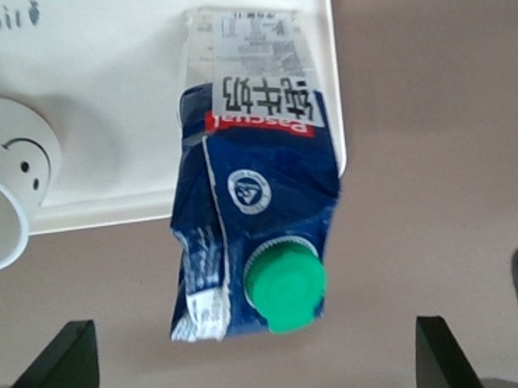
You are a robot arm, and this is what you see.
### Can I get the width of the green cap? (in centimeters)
around 2.5 centimeters

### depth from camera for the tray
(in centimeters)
around 36.1 centimeters

